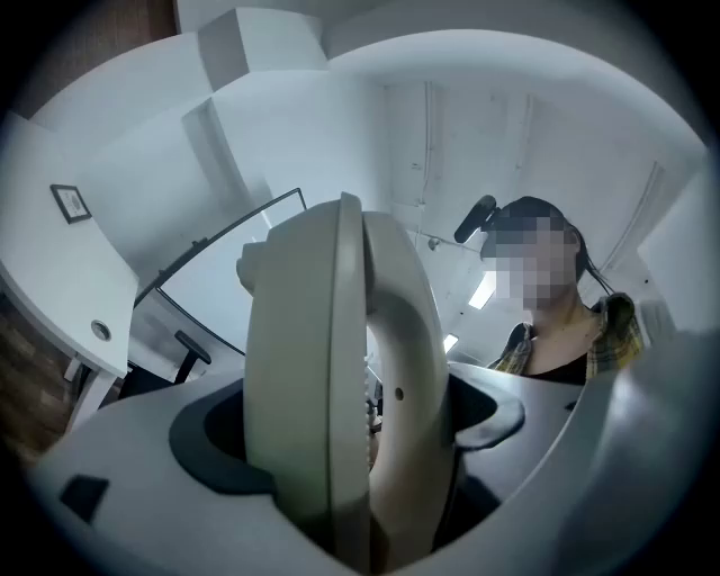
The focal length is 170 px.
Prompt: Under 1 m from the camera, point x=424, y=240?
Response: no

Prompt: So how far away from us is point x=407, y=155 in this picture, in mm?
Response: Roughly 1484 mm.

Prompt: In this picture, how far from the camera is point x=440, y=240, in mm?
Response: Approximately 1962 mm.

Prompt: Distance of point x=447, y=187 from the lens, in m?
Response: The depth is 1.551 m.

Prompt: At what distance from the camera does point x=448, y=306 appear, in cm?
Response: Point x=448, y=306 sits about 272.1 cm away.

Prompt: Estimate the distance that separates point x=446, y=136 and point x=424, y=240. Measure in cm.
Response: Around 121.1 cm, point to point.

